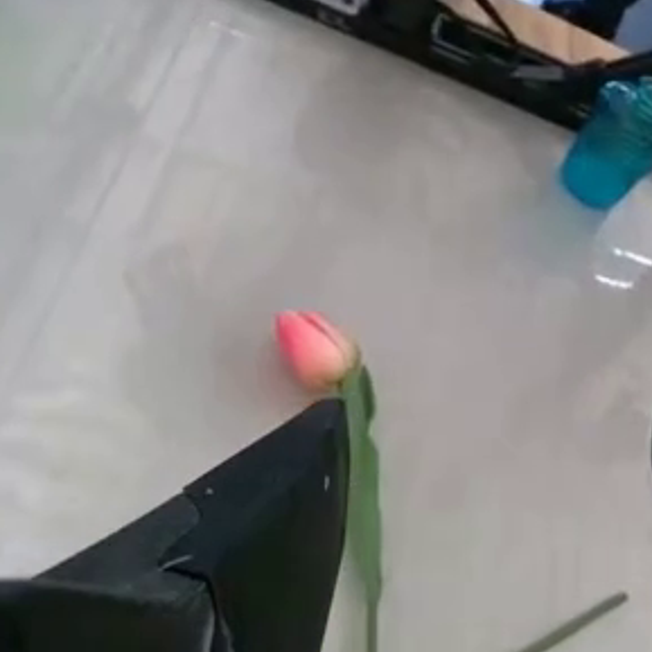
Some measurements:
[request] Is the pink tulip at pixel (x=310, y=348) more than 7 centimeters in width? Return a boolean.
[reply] False
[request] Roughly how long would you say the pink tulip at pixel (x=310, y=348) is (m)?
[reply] 0.044 meters
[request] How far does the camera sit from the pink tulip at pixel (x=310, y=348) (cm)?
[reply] 36.3 centimeters
